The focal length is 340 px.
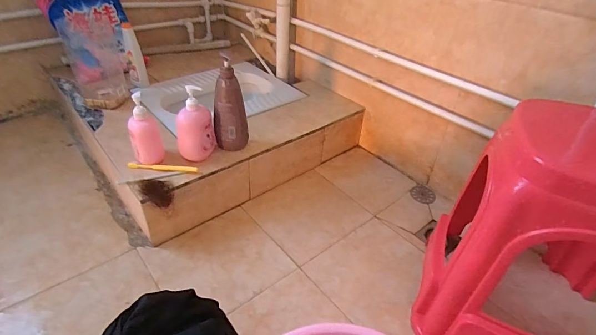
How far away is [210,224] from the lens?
36.14 inches

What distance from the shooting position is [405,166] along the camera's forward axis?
1.144 metres

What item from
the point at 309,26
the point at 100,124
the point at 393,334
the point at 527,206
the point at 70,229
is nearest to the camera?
the point at 527,206

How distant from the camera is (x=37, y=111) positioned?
1261 mm

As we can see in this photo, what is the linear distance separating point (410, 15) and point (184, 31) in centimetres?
97.9

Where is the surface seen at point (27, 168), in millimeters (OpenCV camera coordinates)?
(-835, 3, 1045)

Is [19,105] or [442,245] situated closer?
[442,245]

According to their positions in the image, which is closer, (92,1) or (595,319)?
(595,319)

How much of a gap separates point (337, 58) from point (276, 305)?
0.825 m

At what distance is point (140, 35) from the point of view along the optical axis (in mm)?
1373

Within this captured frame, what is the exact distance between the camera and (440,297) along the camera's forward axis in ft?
2.209

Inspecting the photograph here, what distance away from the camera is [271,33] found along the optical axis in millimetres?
1376

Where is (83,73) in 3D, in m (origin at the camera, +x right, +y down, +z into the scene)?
(-0.731, -0.320, 1.154)

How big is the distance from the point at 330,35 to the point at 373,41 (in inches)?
6.61

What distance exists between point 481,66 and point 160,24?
4.050 feet

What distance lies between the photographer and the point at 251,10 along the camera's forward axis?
1.356 m

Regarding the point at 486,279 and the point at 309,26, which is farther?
the point at 309,26

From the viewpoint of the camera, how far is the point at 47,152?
111.6 cm

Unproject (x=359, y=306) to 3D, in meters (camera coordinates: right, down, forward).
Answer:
(0.139, 0.316, 0.767)

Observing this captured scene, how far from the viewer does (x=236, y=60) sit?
5.441 ft

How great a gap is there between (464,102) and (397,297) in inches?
21.01

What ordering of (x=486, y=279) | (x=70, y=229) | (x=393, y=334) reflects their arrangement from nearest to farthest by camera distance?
1. (x=486, y=279)
2. (x=393, y=334)
3. (x=70, y=229)

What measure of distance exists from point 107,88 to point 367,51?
827 millimetres
